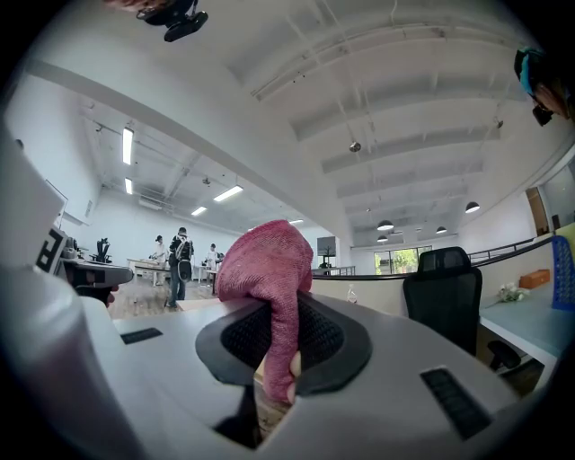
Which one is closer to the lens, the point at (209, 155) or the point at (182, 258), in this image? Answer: I'd say the point at (209, 155).
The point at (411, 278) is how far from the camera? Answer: It's about 2.1 feet away.
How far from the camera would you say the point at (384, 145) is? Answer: Close to 8.1 feet.
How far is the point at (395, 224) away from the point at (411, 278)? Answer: The distance is about 19.0 feet.
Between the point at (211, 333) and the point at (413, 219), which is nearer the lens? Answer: Pretty sure it's the point at (211, 333).
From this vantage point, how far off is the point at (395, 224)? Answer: I'd estimate 16.4 feet.
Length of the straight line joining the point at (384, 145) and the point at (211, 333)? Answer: Close to 12.4 feet.
